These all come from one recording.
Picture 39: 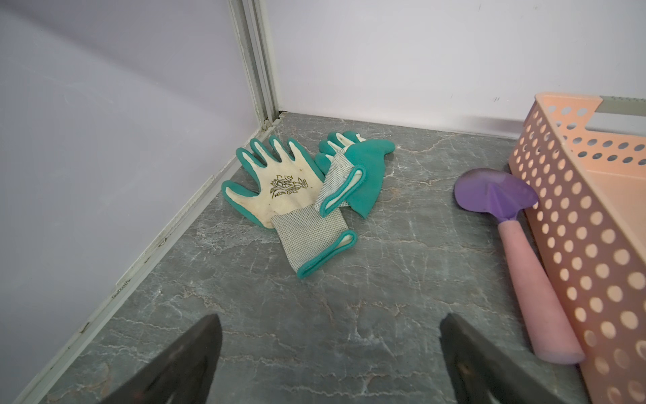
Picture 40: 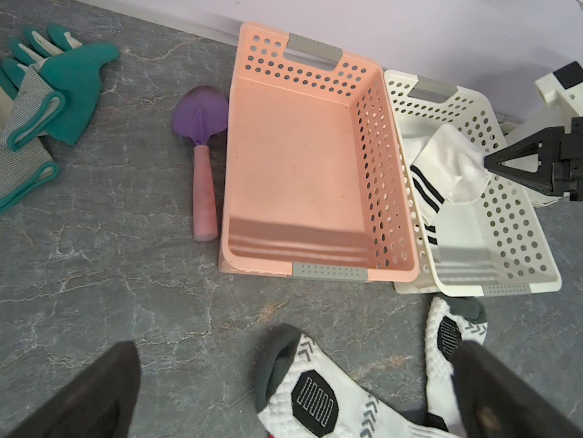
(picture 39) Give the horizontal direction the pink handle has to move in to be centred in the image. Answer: left
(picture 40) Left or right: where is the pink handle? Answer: left
